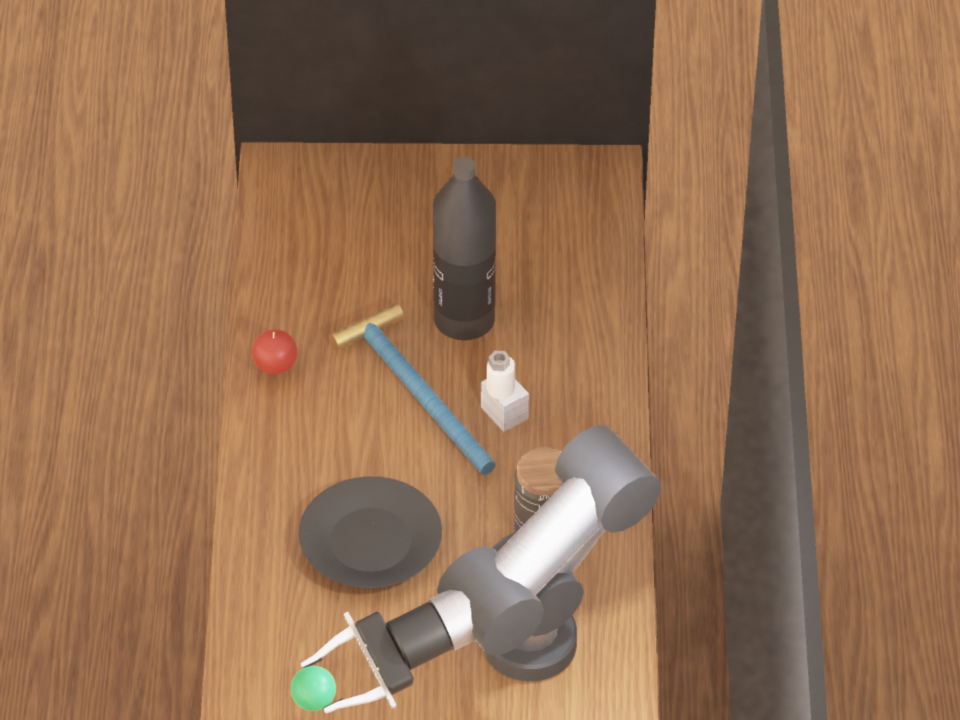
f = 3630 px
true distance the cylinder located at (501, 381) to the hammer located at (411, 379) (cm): 16
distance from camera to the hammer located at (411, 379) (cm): 509
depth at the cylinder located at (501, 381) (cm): 500
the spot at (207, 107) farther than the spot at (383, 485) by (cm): 175
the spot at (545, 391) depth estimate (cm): 511
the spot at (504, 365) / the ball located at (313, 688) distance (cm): 65
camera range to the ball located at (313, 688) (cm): 454
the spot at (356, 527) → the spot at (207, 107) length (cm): 195
